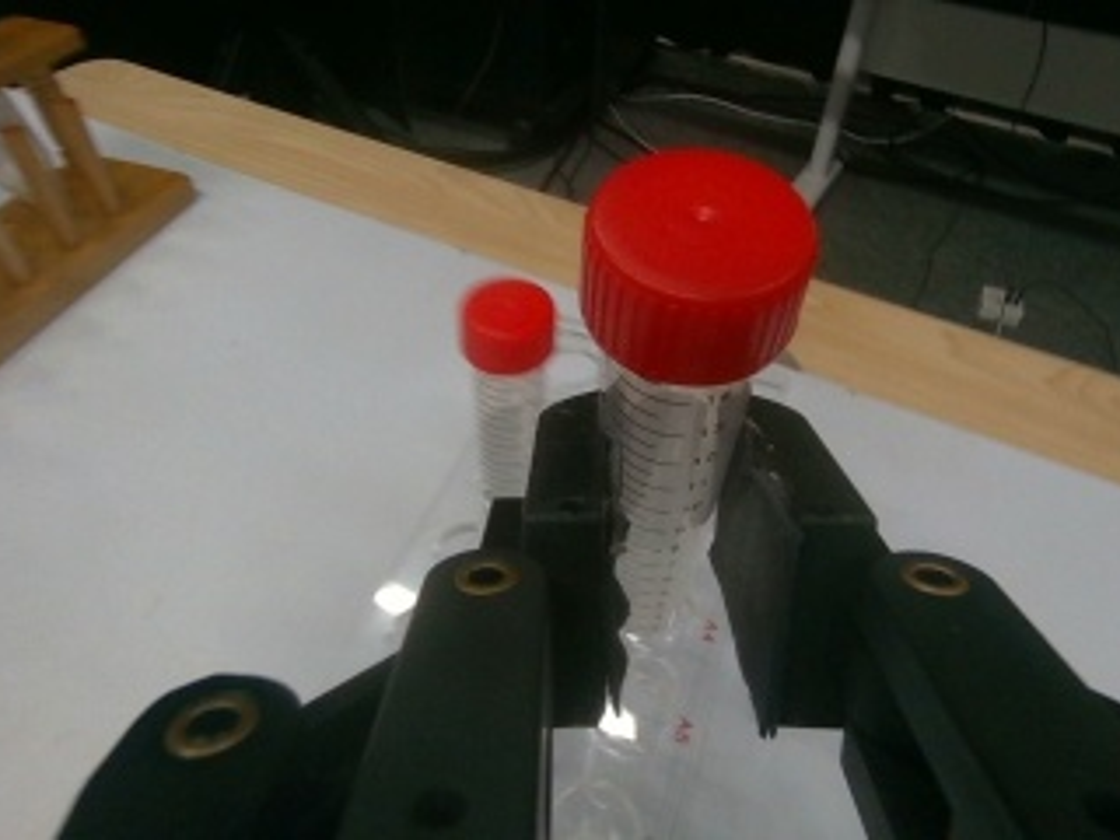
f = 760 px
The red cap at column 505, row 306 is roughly two centimetres across.
